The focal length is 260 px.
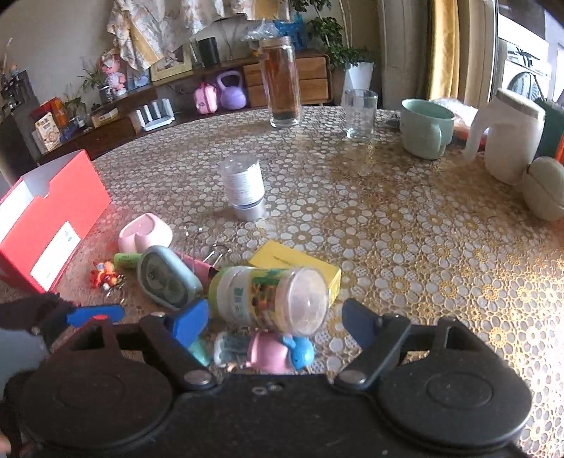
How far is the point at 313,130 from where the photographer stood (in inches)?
17.41

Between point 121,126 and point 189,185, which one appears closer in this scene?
point 189,185

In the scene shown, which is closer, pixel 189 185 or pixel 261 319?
pixel 261 319

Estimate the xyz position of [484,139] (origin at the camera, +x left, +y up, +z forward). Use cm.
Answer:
(-35.1, 17.1, 31.6)

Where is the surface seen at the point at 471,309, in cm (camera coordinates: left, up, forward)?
(-17.2, -6.1, 17.9)

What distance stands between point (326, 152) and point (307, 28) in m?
1.633

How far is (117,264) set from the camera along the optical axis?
259 mm

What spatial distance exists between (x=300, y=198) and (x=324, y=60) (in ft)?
4.738

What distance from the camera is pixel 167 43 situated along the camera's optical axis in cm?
132.0

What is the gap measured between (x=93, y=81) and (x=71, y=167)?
6.193 feet

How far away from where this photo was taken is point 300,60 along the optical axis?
129.2 centimetres

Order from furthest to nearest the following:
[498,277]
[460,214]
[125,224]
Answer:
[125,224] → [460,214] → [498,277]

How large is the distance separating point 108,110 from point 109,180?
160.0 cm

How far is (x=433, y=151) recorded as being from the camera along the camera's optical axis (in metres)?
0.318

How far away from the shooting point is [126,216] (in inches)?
13.45

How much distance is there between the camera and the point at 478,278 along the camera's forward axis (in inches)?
7.81

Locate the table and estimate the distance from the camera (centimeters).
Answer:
[405,226], 25.8 centimeters

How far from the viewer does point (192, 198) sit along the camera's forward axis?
0.343 m
